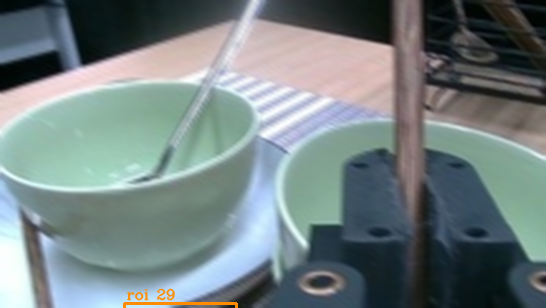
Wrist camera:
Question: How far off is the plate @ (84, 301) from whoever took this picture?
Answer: Around 271 millimetres.

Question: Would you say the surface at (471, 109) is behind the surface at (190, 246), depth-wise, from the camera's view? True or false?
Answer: True.

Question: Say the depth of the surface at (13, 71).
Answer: 2204 millimetres or so.

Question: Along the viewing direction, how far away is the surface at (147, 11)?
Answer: It's about 2428 millimetres away.

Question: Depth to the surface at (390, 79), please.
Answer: It's about 520 millimetres away.

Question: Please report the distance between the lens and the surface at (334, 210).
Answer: Its depth is about 223 millimetres.

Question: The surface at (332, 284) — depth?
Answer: 71 millimetres.

